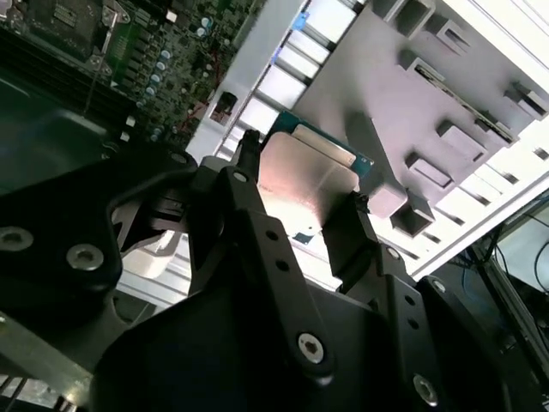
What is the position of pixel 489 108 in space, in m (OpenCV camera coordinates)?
(0.224, -0.099, 0.348)

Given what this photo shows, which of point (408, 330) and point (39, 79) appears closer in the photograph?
point (408, 330)

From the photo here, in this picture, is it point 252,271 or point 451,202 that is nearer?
point 252,271

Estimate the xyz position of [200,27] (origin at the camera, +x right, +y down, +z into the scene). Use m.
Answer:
(-0.066, -0.160, 0.305)

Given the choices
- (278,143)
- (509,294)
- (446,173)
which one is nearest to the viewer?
(278,143)

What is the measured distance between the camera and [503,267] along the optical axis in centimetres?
144.5

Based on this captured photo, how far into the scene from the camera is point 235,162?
0.127 metres

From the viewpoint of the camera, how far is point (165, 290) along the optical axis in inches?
22.29

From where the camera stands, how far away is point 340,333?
0.251ft

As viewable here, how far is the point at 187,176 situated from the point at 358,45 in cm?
28.2

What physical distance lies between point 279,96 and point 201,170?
271mm

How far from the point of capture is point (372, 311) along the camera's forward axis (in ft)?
0.294

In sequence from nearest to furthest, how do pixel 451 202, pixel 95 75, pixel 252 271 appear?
pixel 252 271 → pixel 95 75 → pixel 451 202

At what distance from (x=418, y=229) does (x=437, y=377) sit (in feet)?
1.189

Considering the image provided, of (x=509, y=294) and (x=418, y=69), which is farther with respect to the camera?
(x=509, y=294)

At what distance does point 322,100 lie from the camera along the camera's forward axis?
0.356 metres

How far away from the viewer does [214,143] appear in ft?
0.685

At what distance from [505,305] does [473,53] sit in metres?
1.055

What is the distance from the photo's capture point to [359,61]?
330mm

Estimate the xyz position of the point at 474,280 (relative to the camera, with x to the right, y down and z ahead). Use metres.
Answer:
(1.016, 0.382, 1.699)

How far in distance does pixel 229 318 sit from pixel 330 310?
0.084 feet

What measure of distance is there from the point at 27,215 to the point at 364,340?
0.076 metres

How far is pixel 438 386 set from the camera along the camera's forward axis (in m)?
0.068
